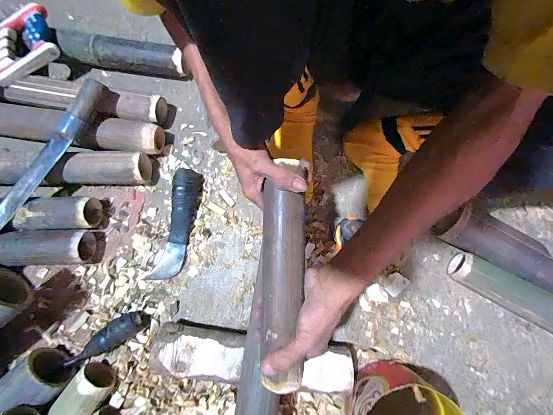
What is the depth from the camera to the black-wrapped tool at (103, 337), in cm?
43.6
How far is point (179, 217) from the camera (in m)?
0.48
